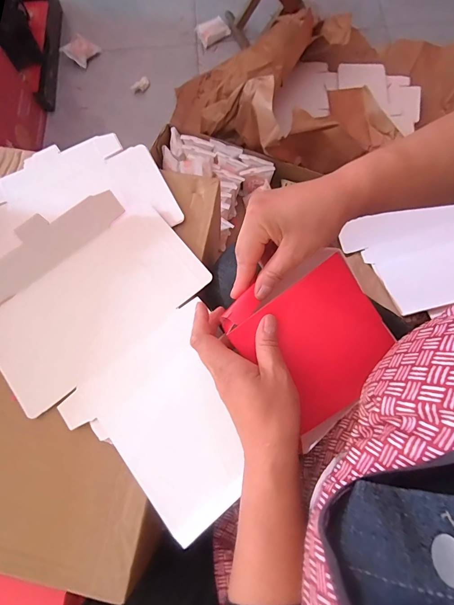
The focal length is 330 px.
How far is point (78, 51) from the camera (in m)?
0.99
